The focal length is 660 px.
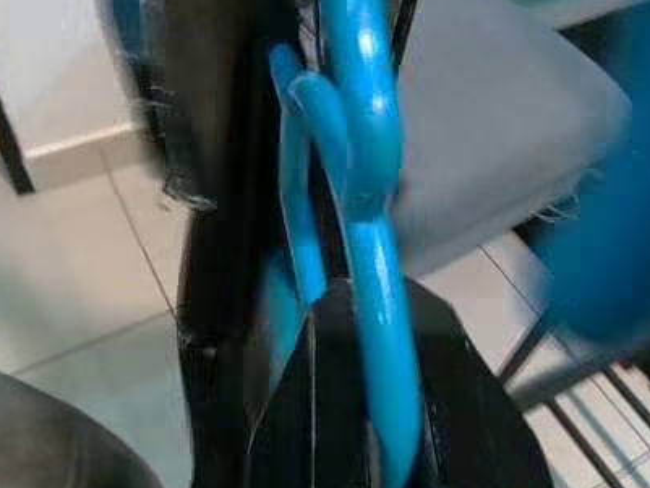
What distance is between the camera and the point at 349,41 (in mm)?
66

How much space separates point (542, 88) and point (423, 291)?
0.924 meters

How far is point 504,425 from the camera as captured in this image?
7.1cm

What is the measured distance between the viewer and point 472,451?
0.067 meters

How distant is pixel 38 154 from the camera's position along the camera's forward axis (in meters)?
1.054

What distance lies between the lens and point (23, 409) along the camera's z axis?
390mm

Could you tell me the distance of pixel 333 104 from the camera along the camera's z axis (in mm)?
70

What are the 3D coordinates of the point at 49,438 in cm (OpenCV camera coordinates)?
(-16.6, 11.7, 39.4)

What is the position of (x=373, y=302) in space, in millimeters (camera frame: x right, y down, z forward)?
(5, 6, 71)

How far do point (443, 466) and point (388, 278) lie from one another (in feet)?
0.065

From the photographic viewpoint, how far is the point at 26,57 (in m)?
0.933

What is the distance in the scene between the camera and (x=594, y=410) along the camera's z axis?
1.004 metres

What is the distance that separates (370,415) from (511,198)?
76.8 cm

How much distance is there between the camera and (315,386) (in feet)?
0.242

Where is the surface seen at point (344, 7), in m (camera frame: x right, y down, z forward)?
(0.002, -0.024, 0.066)

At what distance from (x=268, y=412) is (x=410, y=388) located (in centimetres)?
1.7
